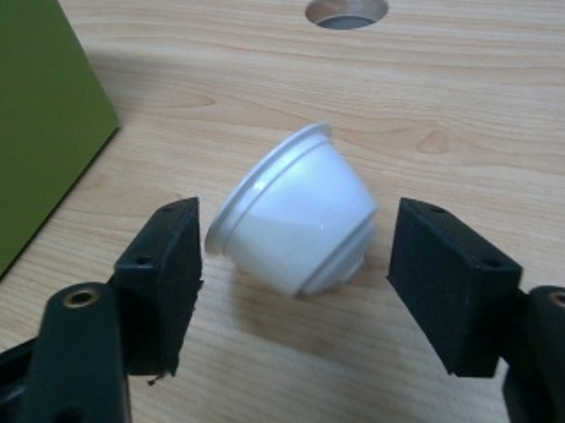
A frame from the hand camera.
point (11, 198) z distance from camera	5.3 inches
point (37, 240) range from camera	5.9 inches
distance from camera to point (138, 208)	6.1 inches
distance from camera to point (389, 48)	8.3 inches
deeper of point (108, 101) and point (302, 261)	Point (108, 101)
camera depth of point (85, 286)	2.6 inches
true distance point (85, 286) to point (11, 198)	3.8 inches
